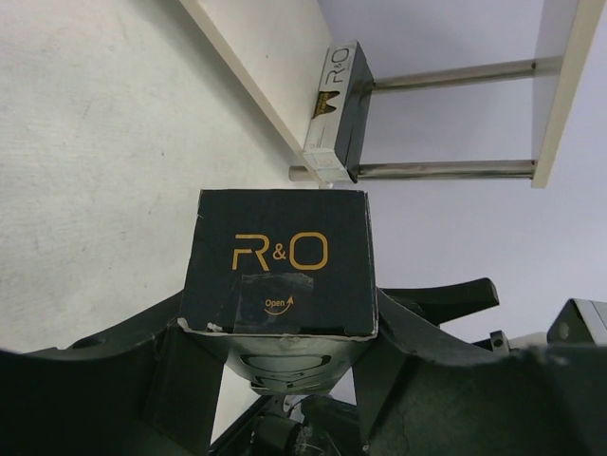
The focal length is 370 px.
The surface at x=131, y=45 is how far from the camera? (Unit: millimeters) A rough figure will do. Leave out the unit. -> 323
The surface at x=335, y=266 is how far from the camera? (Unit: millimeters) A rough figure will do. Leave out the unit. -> 93
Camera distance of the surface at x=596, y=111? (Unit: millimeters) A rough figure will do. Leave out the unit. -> 541
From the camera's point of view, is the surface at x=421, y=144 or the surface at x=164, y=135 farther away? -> surface at x=421, y=144
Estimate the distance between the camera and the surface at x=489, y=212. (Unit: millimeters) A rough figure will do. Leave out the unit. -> 622
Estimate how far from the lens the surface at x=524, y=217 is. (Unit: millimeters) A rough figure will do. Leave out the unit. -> 600
